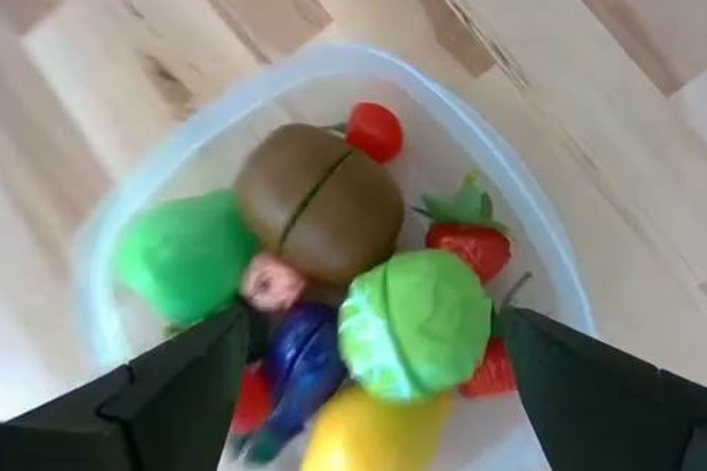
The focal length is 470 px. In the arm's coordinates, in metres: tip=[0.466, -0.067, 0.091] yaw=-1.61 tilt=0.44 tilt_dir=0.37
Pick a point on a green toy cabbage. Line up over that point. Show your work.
Green toy cabbage: pixel (417, 306)
Spot straight below the gripper: (399, 320)
Gap right in the image ≈ 0.006 m
Gap up in the image ≈ 0.004 m
Image right, in the arm's axes = (cos(yaw), sin(yaw)) = (cos(-1.61), sin(-1.61)) = (-0.039, -0.999)
Image up, in the arm's axes = (-sin(yaw), cos(yaw)) = (0.999, -0.039)
Move = gap right × image right + gap up × image up = 0.006 × (-0.039, -0.999) + 0.004 × (0.999, -0.039) = (0.004, -0.006) m
Target = tip + move = (0.466, -0.067) + (0.004, -0.006) = (0.470, -0.073) m
Length of the move = √(0.004² + (-0.006)²) = 0.007 m
Lined up already (within 0.02 m)? 0.007 < 0.02, so yes
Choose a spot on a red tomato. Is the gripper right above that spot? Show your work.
Red tomato: pixel (375, 131)
Spot straight below the gripper: (399, 320)
Gap right in the image ≈ -0.011 m
Gap up in the image ≈ 0.070 m
Image right, in the arm's axes = (cos(yaw), sin(yaw)) = (cos(-1.61), sin(-1.61)) = (-0.039, -0.999)
Image up, in the arm's axes = (-sin(yaw), cos(yaw)) = (0.999, -0.039)
Move = gap right × image right + gap up × image up = -0.011 × (-0.039, -0.999) + 0.070 × (0.999, -0.039) = (0.070, 0.008) m
Target = tip + move = (0.466, -0.067) + (0.070, 0.008) = (0.536, -0.059) m
Length of the move = √(0.070² + 0.008²) = 0.070 m
Lined up (within 0.02 m)? 0.070 ≥ 0.02, so no
